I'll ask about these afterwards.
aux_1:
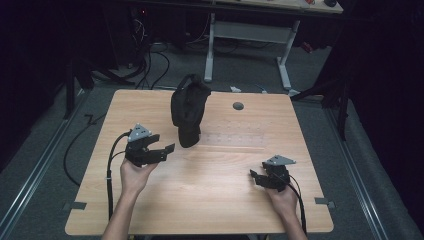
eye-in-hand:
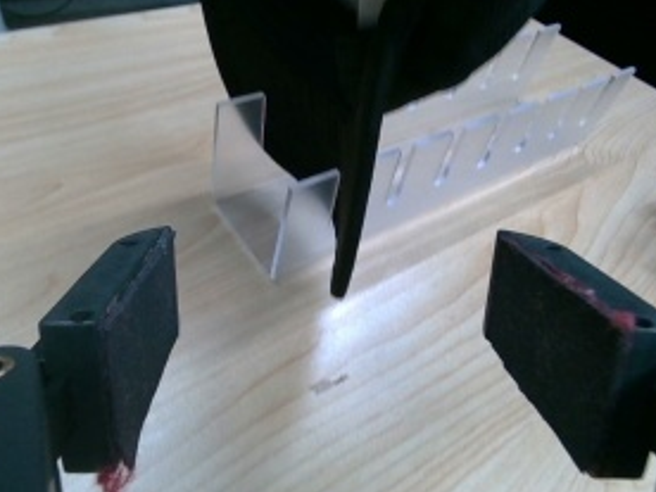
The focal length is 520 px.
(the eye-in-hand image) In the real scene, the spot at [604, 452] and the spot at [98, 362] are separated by 7 centimeters, point to point.
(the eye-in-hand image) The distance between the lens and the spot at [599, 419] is 8 centimeters.
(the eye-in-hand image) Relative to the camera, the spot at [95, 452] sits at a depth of 7 centimeters.
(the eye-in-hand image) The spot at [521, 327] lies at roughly 10 centimeters from the camera.
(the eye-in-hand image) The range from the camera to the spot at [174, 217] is 34 centimeters.
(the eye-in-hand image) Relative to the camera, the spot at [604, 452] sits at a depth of 8 centimeters.
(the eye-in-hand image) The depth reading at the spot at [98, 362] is 7 centimeters.
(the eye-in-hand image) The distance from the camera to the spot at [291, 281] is 32 centimeters.
